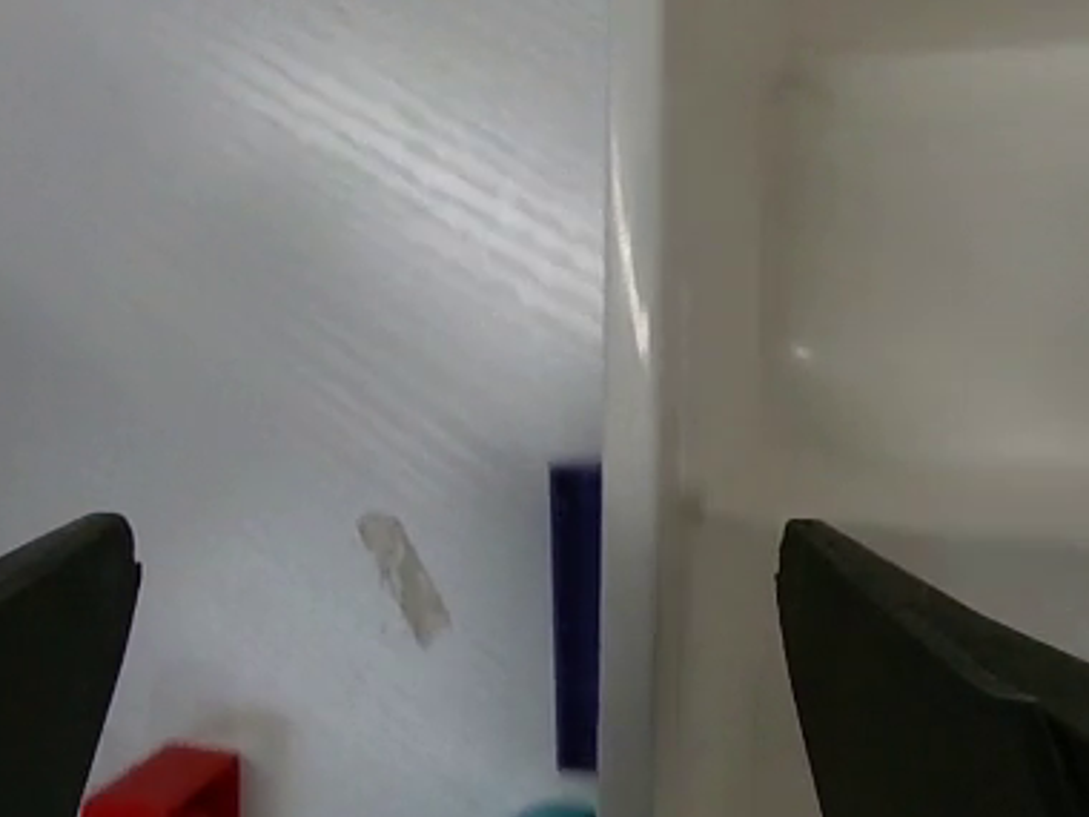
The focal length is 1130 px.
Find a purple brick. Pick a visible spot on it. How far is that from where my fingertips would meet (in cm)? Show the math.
Where the fingertips would meet: pixel (451, 540), depth ≈ 14.9 cm
Purple brick: pixel (574, 612), depth ≈ 22.5 cm
Forward = object depth - fingertip depth = 22.5 - 14.9 = 7.6 cm
Right of the fingertips ≈ 2.2 cm
Down from the fingertips ≈ 2.4 cm
Total distance = √(forward² + right² + down²) = √(7.6² + 2.2² + 2.4²) = 8.3 cm
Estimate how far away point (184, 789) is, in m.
0.243
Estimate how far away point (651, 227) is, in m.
0.131
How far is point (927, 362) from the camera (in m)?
0.209
